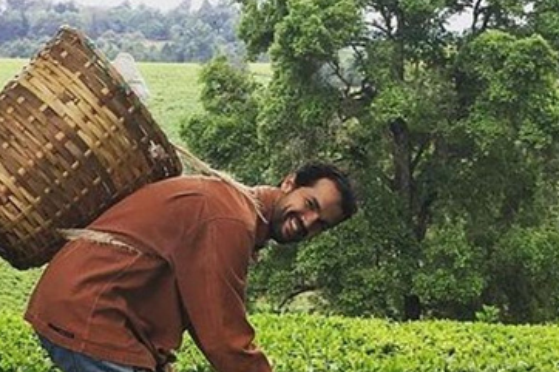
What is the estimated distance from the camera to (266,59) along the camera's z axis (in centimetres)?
2195

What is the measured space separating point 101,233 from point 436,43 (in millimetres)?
17926

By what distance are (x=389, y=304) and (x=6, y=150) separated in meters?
16.2

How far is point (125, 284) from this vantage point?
3.04 metres

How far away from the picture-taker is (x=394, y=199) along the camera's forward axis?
65.6 ft

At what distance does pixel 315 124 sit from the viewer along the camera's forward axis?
1941 centimetres

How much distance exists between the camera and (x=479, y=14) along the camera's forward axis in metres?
20.5

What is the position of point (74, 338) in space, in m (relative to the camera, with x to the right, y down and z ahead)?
(-0.56, 0.42, 3.00)

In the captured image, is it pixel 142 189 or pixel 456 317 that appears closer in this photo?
pixel 142 189

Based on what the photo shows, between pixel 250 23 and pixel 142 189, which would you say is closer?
pixel 142 189

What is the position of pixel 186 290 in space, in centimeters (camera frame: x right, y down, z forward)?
(-25, 28, 296)

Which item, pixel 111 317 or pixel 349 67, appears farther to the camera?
pixel 349 67

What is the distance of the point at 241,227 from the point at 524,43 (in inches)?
635

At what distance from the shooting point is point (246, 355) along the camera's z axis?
295 centimetres

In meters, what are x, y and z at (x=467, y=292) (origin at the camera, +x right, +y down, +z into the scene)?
(3.03, 1.73, 18.20)

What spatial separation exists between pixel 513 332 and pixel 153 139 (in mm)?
5413

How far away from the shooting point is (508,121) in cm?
1845

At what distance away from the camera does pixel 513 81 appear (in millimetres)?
18366

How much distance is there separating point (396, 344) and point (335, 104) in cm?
1306

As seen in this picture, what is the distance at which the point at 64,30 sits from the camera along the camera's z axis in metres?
3.21

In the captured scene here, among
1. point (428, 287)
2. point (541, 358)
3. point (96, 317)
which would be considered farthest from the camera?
point (428, 287)

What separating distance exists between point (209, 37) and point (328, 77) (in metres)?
59.2

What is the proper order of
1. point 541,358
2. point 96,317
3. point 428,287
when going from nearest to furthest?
point 96,317, point 541,358, point 428,287
